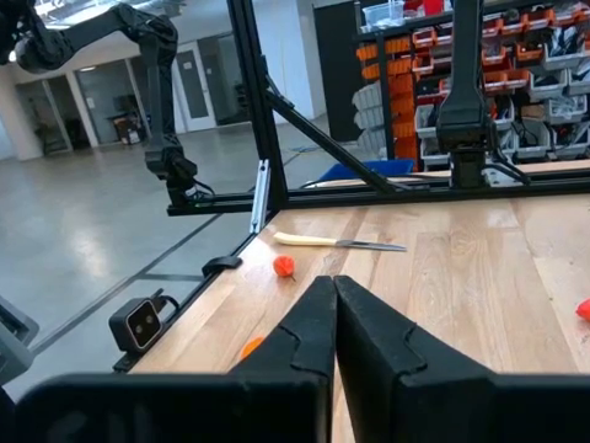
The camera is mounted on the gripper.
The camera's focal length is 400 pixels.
pixel (203, 58) camera range: 4.8 meters
closer: pixel (583, 212) or pixel (347, 156): pixel (583, 212)
additional distance pixel (301, 53) beyond pixel (561, 240): 4.4 meters
depth of pixel (33, 99): 5.0 meters
pixel (68, 353) camera range: 1.9 meters
